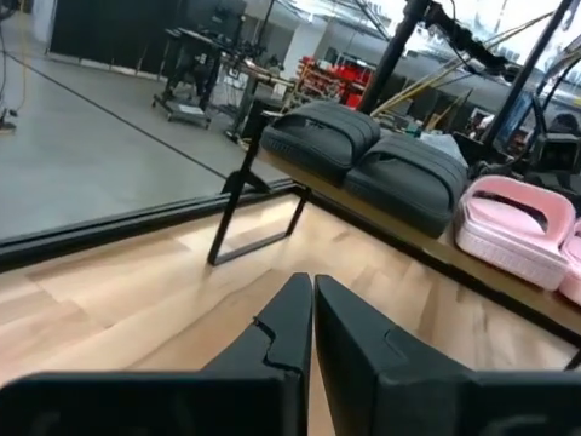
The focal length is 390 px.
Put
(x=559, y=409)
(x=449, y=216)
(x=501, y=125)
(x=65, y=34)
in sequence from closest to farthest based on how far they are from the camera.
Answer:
(x=559, y=409) → (x=449, y=216) → (x=501, y=125) → (x=65, y=34)

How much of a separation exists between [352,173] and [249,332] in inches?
12.37

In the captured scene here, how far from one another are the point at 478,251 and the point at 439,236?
3.4 cm

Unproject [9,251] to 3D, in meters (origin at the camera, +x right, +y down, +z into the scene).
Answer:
(-0.255, 0.030, 0.343)

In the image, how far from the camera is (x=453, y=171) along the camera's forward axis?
38.4 centimetres

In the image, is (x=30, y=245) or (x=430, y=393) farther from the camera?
(x=30, y=245)

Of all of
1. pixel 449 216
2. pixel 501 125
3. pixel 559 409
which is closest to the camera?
pixel 559 409

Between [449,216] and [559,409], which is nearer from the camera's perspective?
[559,409]

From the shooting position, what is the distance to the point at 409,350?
0.064 metres

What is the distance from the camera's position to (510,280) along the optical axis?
34.7 cm

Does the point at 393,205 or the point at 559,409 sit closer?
the point at 559,409

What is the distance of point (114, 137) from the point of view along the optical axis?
8.116 ft

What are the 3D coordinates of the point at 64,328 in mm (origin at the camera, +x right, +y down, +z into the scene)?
(-185, 91, 311)

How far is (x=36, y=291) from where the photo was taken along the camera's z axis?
338 millimetres

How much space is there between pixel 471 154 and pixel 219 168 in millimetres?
1949

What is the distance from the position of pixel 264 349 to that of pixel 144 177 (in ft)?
7.382

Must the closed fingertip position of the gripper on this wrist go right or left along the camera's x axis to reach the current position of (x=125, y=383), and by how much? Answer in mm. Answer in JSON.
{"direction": "left", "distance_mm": 21}

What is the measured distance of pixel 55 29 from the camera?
350.5 cm

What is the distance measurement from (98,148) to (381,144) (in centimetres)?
224.8

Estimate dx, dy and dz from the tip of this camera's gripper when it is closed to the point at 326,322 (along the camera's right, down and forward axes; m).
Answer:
(0.001, 0.002, -0.024)

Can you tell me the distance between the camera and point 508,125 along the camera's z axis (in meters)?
0.882

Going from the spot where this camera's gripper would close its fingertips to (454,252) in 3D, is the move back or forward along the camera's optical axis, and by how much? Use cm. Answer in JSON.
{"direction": "forward", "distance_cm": 24.6}

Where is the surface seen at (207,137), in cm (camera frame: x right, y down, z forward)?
(-66.6, -64.5, 313.1)

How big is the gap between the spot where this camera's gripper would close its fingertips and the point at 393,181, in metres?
0.269

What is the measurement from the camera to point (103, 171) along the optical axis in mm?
2053

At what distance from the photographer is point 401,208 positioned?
0.354 meters

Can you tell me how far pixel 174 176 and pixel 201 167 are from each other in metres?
0.288
